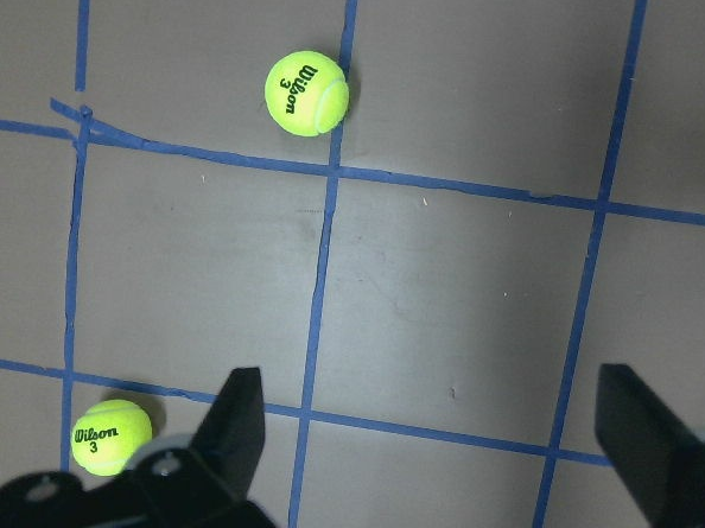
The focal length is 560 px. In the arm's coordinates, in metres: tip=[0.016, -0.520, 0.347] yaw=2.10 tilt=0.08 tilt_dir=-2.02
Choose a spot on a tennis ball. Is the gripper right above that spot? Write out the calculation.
Tennis ball: pixel (304, 89)
Spot straight below the gripper: (429, 232)
Error right in the picture ≈ -0.094 m
Error up in the picture ≈ 0.119 m
Picture right, in the arm's axes = (cos(yaw), sin(yaw)) = (cos(2.10), sin(2.10)) = (-0.505, 0.863)
Picture up, in the arm's axes = (-sin(yaw), cos(yaw)) = (-0.863, -0.505)
Move = error right × picture right + error up × picture up = -0.094 × (-0.505, 0.863) + 0.119 × (-0.863, -0.505) = (-0.055, -0.141) m
Target = tip + move = (0.016, -0.520) + (-0.055, -0.141) = (-0.039, -0.661) m
Distance to move = √((-0.055)² + (-0.141)²) = 0.151 m
Lined up (within 0.02 m)? 0.151 ≥ 0.02, so no
